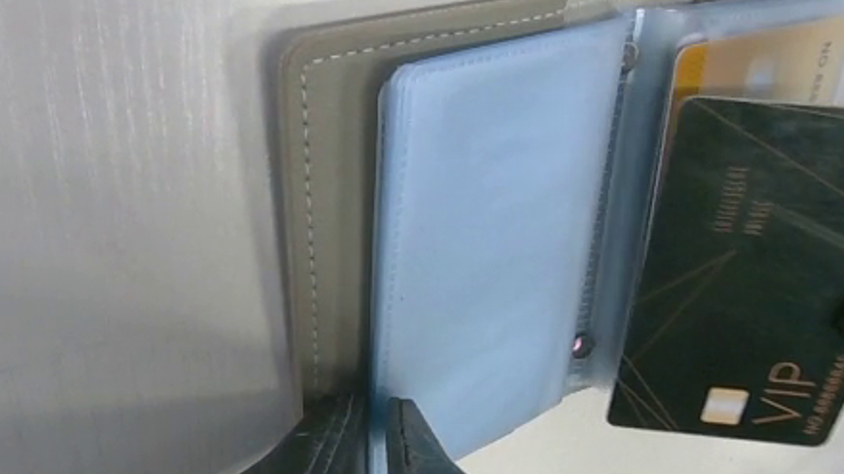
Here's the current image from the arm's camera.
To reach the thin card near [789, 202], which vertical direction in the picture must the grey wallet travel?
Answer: Down
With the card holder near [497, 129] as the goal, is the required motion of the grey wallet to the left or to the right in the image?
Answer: Right
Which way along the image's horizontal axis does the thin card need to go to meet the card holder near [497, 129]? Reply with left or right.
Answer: Left
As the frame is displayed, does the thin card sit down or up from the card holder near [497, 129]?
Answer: Down
